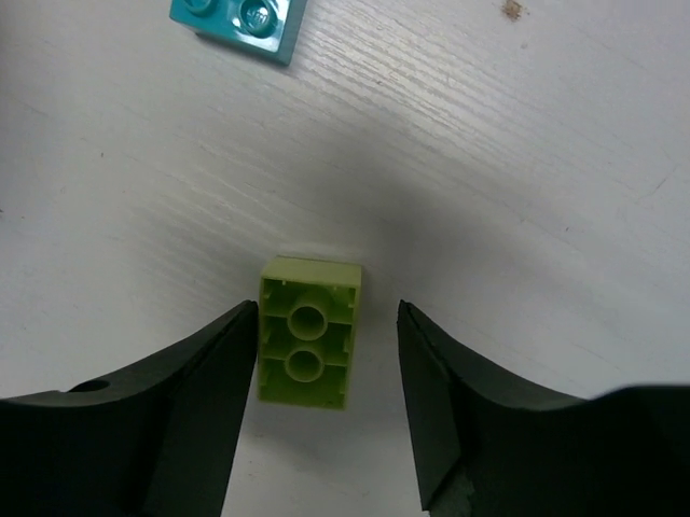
The square lime four-stud brick @ x=309, y=296 measures 1.2 inches across.
The estimated length of the square lime four-stud brick @ x=309, y=296 is 2.0 inches.
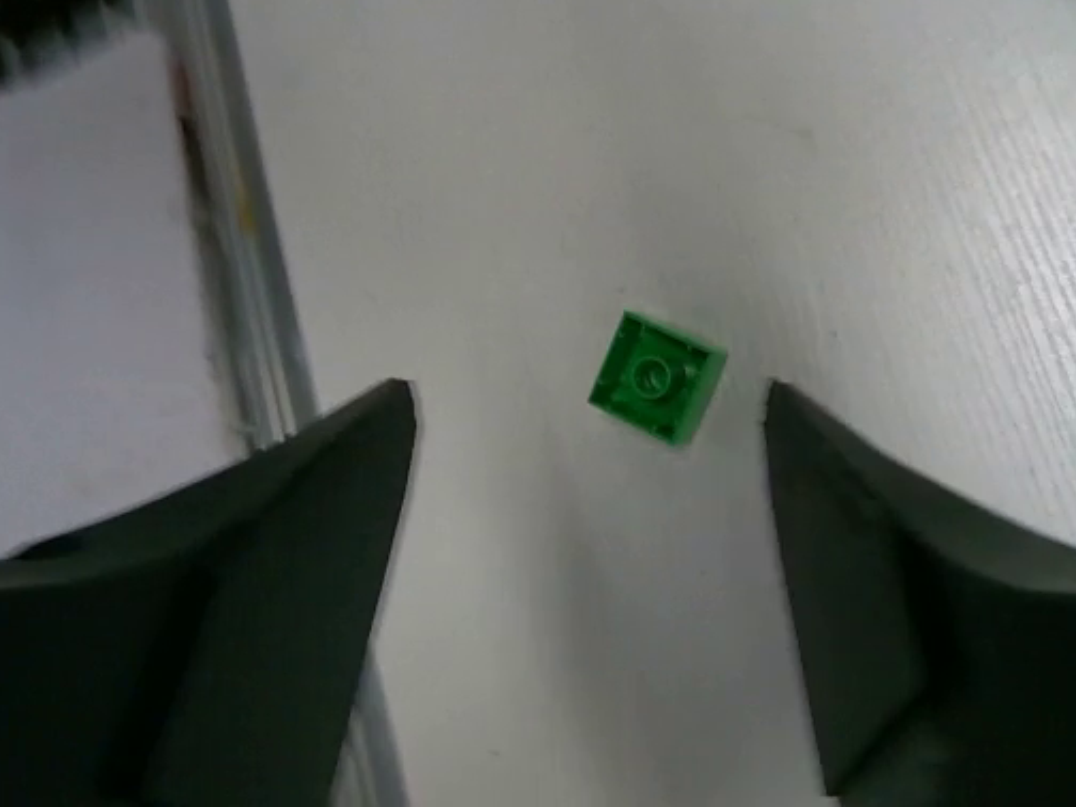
The green brick measures 1.4 inches across.
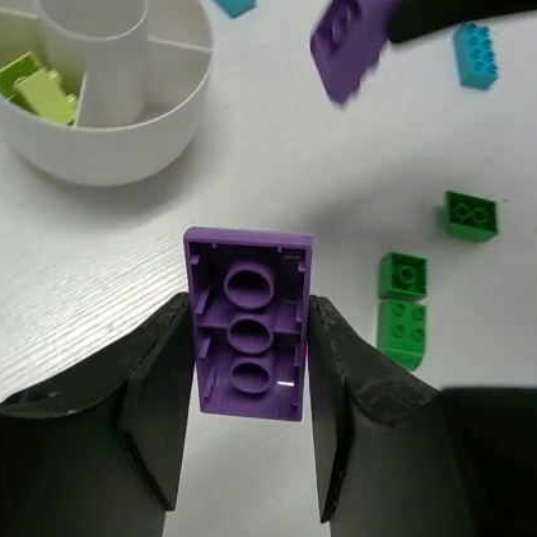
The bright green lego @ x=471, y=218 measures 1.4 inches across.
